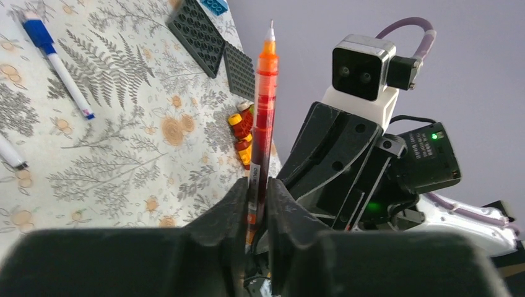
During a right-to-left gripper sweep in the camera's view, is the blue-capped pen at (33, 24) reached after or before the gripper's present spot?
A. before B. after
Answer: B. after
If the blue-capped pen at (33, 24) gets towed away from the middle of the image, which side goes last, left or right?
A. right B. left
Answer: A. right
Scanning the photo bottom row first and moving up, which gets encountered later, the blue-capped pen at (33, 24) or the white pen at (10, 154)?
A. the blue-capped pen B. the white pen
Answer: A. the blue-capped pen
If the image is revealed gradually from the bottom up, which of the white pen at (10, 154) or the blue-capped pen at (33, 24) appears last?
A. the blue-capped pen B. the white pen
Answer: A. the blue-capped pen
